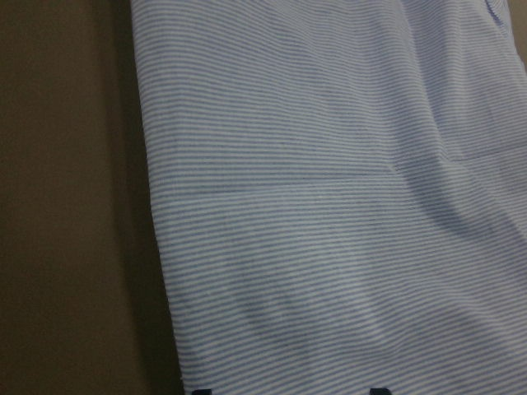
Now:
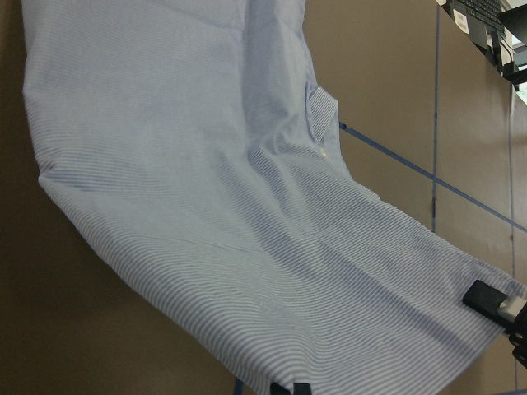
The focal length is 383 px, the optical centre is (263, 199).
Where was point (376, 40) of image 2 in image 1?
out of view
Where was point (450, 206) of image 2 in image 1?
out of view
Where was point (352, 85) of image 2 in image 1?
out of view
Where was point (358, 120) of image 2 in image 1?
out of view
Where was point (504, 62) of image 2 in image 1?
out of view
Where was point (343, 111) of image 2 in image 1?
out of view
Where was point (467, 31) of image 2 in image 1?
out of view
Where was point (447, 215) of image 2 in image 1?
out of view
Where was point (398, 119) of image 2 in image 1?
out of view
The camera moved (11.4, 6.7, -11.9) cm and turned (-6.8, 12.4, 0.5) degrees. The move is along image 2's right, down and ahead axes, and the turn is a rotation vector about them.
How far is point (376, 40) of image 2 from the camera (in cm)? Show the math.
In image 1: out of view, so can't triangulate
Depth ≈ 63.0 cm
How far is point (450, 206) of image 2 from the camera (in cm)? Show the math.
In image 1: out of view, so can't triangulate
Depth ≈ 73.4 cm
